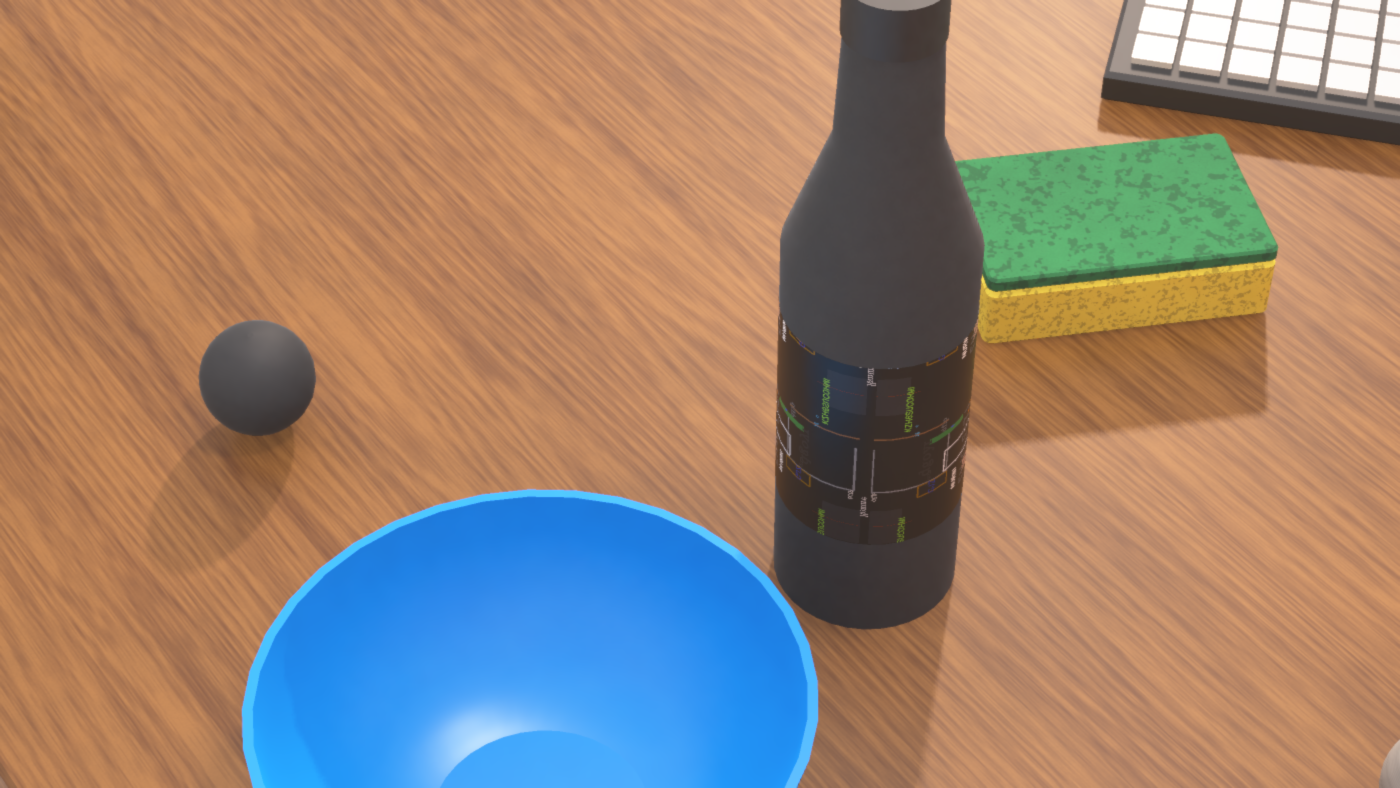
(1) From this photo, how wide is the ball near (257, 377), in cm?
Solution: 3.9
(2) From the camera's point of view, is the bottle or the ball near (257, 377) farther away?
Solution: ball
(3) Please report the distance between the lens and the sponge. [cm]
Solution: 93.0
